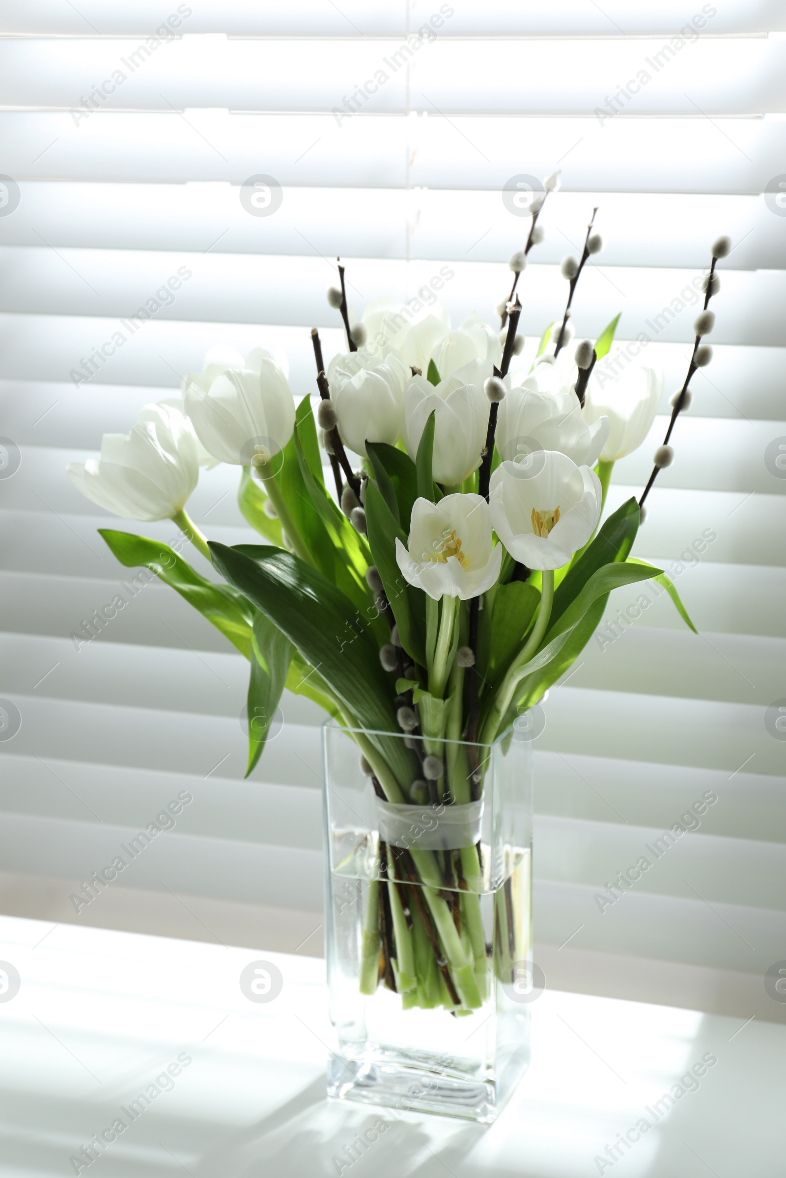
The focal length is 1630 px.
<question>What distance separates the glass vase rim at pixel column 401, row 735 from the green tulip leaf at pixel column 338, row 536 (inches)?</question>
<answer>4.4</answer>
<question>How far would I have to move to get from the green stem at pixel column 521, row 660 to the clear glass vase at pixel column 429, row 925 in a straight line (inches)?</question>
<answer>6.2</answer>
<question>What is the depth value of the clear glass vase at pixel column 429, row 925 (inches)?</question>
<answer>34.3</answer>
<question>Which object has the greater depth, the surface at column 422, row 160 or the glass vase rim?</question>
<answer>surface at column 422, row 160</answer>
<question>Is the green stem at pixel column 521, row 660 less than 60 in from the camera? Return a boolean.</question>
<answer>true</answer>
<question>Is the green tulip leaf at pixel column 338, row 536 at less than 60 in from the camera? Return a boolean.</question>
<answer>true</answer>
